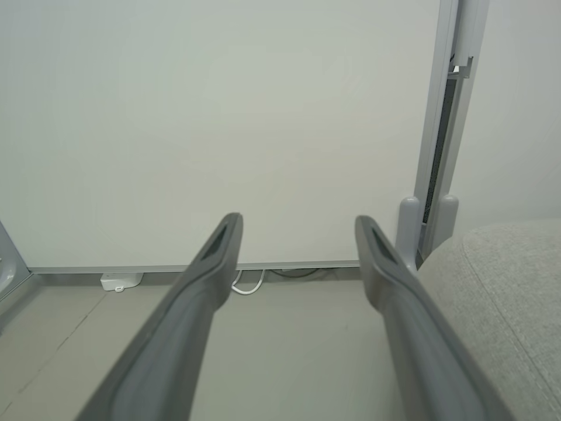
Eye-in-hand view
Range to the spot at (288,250) in cm? Spell it out.

sixty-six centimetres

Depth of the spot at (106,155) from the viewer in cm? Spell it out.

fifty-nine centimetres

Checking: how far is the spot at (13,34) from my camera right now in cm? Spell it out.

forty-nine centimetres

How far would I have to move to get from the spot at (13,34) to the spot at (226,153) in a straight line in cm? Spell it out.

forty-one centimetres

How far is the spot at (117,186) from where the picture was taken in cm? Spell it out.

sixty-two centimetres

I'd like to know the distance between the spot at (135,23) and the spot at (288,250). Answer in cm. Spell it out.

fifty-one centimetres

